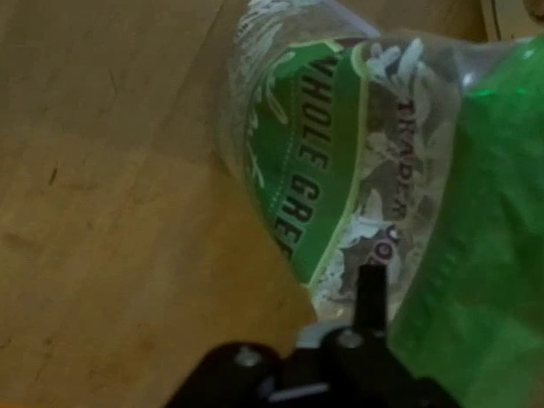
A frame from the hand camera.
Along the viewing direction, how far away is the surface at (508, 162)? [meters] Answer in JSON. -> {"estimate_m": 0.138}
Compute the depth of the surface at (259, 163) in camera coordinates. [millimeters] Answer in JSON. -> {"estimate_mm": 219}
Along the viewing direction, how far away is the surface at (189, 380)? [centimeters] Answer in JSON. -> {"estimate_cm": 11.2}
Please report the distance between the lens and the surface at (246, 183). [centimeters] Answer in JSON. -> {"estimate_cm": 23.5}
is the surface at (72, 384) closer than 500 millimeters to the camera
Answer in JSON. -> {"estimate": true}
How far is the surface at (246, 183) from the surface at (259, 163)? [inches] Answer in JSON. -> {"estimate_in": 0.7}
